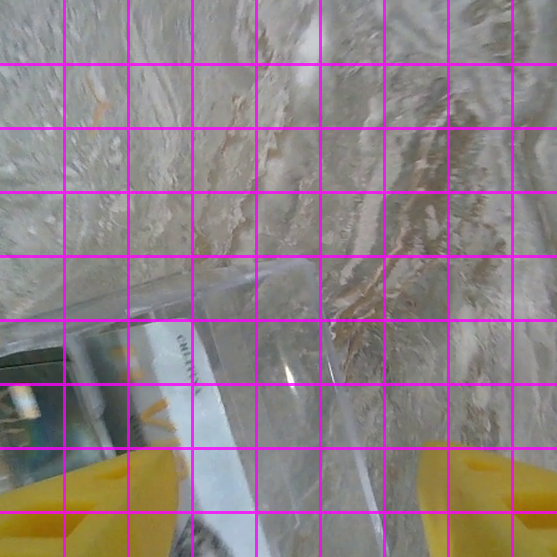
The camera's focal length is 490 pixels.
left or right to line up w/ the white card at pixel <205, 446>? left
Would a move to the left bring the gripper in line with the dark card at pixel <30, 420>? yes
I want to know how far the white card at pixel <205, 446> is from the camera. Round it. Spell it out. fourteen centimetres
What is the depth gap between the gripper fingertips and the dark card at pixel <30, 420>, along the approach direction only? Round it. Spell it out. four centimetres
